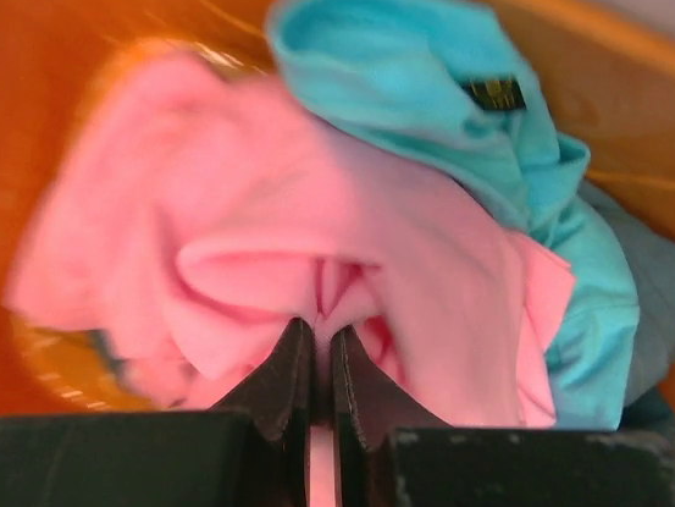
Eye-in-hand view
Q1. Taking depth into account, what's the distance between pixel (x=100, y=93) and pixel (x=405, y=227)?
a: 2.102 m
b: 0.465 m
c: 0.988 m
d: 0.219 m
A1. d

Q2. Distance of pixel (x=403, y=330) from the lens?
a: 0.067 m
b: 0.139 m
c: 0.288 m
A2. b

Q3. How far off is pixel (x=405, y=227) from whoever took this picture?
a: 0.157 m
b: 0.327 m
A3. a

